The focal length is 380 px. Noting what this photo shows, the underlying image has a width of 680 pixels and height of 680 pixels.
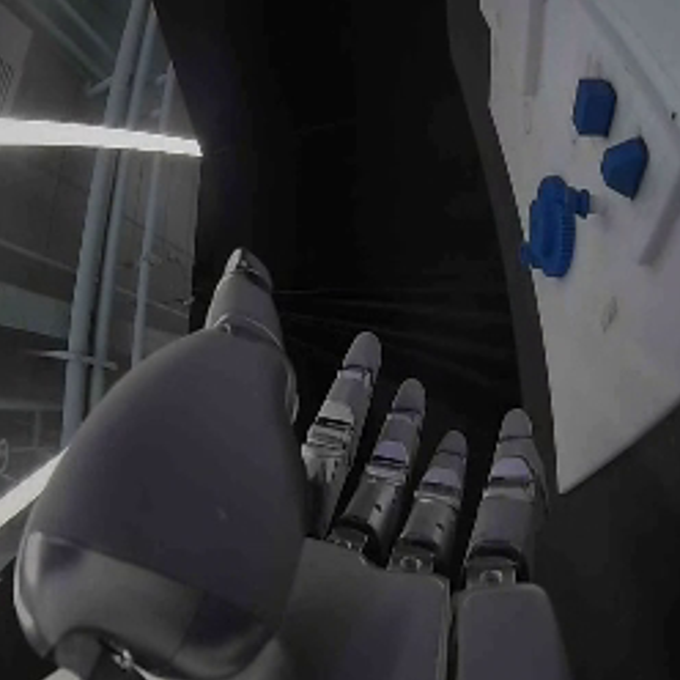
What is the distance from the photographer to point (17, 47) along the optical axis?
4.798 ft

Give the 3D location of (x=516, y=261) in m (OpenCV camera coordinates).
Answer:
(0.202, -0.067, 0.400)

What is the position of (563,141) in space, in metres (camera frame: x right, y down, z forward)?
(0.161, -0.105, 0.226)

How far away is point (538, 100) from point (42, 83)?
280.8cm

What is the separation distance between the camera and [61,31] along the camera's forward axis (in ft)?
5.535

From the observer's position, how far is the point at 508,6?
250mm

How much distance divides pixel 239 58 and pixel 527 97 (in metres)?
1.418

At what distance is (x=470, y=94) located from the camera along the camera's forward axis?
541mm

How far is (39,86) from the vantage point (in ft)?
5.479

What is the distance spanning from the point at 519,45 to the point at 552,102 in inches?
1.92

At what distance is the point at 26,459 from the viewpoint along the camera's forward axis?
183.2 centimetres

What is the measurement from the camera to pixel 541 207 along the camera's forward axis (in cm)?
24.9

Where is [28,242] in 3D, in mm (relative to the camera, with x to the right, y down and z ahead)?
(-1950, -497, 1754)

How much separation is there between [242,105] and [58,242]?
1.461 metres

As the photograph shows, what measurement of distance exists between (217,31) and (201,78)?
220 mm

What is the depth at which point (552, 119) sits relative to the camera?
24.0 cm

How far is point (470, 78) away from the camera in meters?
0.525

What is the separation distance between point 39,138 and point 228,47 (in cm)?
93.9
